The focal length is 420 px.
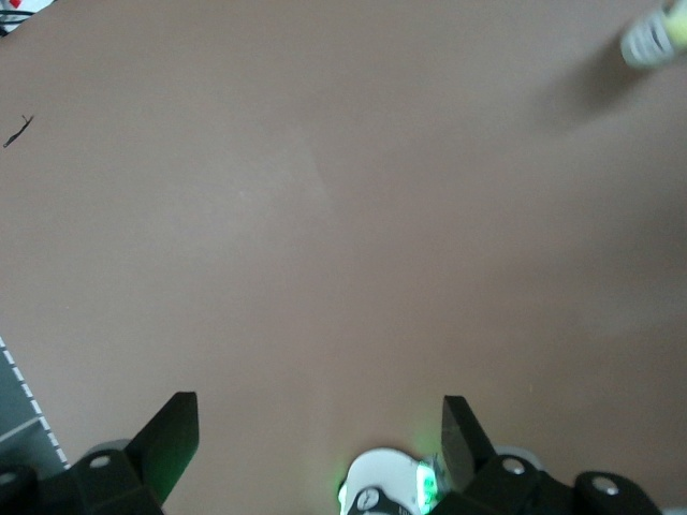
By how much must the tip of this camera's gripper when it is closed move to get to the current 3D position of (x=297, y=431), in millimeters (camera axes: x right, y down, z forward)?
(-83, 262, 626)

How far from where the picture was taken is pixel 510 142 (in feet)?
2.114

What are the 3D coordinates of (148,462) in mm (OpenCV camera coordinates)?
(-55, 56, 115)

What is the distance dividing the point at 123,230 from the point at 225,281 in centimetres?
21.6

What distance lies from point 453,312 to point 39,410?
2.875 ft

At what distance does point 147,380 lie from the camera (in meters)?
0.819

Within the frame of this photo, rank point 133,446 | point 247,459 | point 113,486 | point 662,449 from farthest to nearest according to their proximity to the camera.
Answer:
point 247,459 > point 662,449 > point 133,446 > point 113,486

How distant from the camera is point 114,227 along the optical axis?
0.770m

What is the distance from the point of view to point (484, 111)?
25.25 inches

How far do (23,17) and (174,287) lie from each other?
0.531 m

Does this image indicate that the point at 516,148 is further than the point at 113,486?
Yes

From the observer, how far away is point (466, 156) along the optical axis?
0.657 metres

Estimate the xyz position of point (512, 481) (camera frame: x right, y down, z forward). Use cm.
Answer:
(4.0, 5.2, 9.9)

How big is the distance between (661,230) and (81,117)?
990 mm

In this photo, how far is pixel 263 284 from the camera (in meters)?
0.747

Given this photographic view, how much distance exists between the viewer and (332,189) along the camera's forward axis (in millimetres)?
697

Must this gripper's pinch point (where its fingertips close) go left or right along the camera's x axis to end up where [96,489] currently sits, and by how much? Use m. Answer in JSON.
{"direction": "left", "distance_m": 0.047}

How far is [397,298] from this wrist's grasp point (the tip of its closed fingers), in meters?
0.559

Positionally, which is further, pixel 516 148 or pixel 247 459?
pixel 247 459

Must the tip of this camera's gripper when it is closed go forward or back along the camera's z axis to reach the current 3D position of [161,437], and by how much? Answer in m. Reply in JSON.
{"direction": "back", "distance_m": 0.043}

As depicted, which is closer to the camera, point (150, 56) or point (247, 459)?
point (150, 56)

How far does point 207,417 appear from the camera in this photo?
0.814m

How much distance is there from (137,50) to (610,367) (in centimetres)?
95.5

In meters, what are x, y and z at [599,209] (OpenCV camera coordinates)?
(0.393, -0.081, 0.642)

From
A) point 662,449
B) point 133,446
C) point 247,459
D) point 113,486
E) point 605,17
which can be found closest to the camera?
point 113,486

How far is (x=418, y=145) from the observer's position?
2.182 feet

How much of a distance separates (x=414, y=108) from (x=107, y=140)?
543 mm
